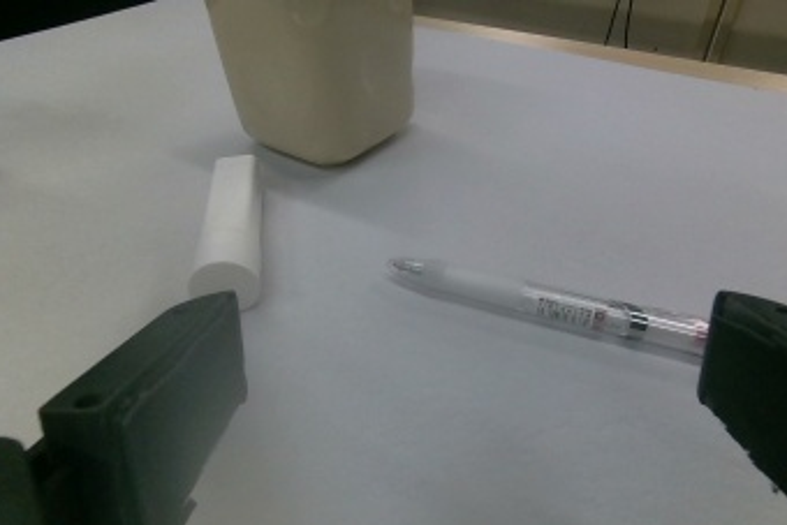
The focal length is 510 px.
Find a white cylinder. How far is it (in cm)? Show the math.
Position in the image: (230, 253)
Endpoints: (204, 222), (259, 235)
Apparent span = sqrt((259 - 204)**2 + (235 - 222)**2) = 57 px
True span ~ 2.1 cm
Distance from the camera = focal length * true span / apparent span = 510 * 2.1 / 57 = 18.8 cm
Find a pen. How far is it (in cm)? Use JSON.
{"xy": [593, 318], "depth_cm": 17.3}
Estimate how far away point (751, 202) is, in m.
0.23
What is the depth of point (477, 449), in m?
0.14
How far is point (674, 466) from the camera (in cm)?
13.9
